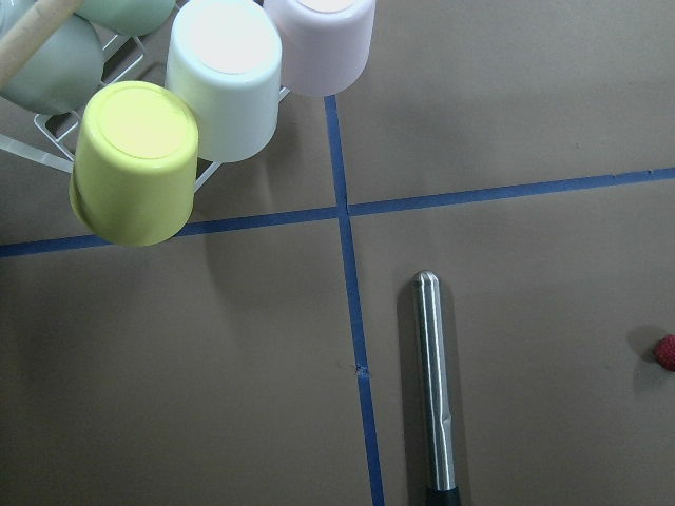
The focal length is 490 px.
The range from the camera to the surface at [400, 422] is 40.6 centimeters.
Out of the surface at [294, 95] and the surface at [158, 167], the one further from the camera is the surface at [294, 95].
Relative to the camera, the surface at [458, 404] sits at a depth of 40.8 centimeters.
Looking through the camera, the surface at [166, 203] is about 28.3 centimeters away.
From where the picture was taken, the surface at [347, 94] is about 40.9 centimeters away.
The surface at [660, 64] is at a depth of 42.0 centimeters.
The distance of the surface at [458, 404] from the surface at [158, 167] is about 29.9 centimeters.
